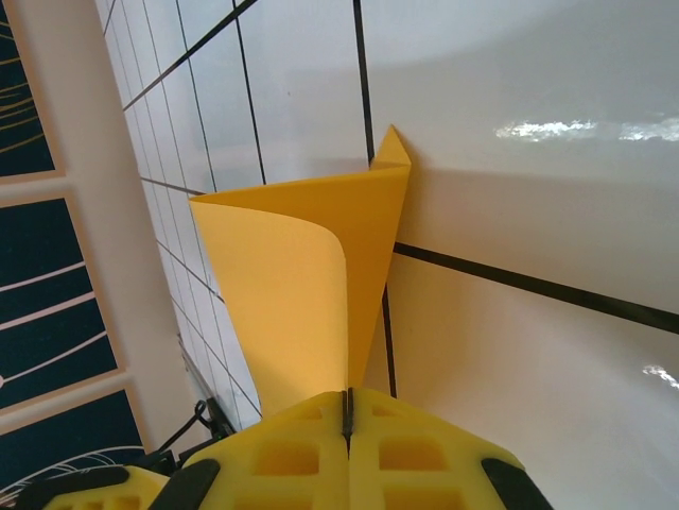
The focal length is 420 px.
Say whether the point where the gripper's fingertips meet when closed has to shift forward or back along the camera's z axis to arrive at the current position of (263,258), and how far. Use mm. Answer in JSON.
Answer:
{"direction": "forward", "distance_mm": 32}

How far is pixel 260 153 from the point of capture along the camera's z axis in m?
0.224

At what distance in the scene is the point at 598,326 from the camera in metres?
0.091

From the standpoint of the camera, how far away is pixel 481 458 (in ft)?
0.202

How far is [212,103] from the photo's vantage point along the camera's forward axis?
267mm

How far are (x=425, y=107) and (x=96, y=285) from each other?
0.714m

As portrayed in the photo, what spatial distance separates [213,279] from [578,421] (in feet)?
1.135

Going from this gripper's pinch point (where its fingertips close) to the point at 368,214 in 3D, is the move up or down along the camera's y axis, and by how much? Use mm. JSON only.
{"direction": "up", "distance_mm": 47}

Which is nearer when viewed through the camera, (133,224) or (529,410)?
(529,410)

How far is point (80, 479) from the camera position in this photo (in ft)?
0.507

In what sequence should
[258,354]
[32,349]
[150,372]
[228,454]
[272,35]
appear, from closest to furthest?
[228,454]
[258,354]
[272,35]
[32,349]
[150,372]

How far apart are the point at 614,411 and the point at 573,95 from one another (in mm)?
69

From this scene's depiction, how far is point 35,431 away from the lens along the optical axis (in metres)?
0.690

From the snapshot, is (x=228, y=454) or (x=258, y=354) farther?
(x=258, y=354)

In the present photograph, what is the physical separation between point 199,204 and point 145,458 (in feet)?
1.574

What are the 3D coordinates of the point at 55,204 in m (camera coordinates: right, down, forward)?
(-0.432, -0.084, 0.632)

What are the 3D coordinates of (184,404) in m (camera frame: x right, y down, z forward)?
(-0.303, 0.282, 0.814)

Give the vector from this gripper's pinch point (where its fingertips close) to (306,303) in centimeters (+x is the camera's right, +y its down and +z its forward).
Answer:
(-1.2, -2.2, 2.7)

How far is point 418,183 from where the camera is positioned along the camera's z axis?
0.416 feet

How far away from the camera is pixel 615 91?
76mm

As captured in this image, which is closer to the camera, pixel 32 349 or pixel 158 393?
pixel 32 349

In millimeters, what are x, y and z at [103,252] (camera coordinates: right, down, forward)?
(-384, -12, 679)

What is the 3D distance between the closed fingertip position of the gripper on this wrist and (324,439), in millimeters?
25

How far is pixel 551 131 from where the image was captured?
8.8cm

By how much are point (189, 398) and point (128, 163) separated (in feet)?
1.493

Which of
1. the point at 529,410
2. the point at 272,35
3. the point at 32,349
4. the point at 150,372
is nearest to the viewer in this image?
the point at 529,410

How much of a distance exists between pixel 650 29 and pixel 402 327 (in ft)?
0.361
